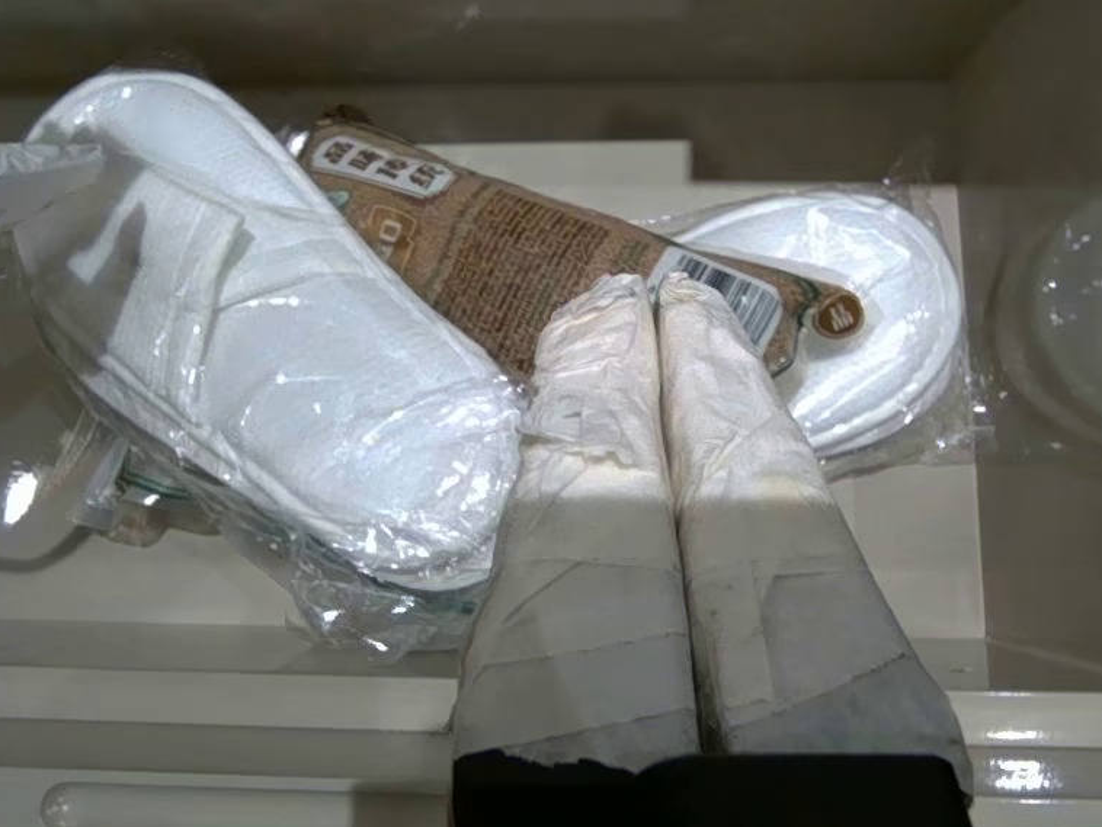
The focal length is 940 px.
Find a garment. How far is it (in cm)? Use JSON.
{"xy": [239, 332], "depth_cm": 31.4}
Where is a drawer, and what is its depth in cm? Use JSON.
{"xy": [717, 19], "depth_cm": 35.2}
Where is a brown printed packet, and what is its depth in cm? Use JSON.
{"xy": [497, 252], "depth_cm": 33.6}
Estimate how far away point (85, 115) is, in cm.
34.1
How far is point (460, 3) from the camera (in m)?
0.35
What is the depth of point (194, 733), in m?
0.23
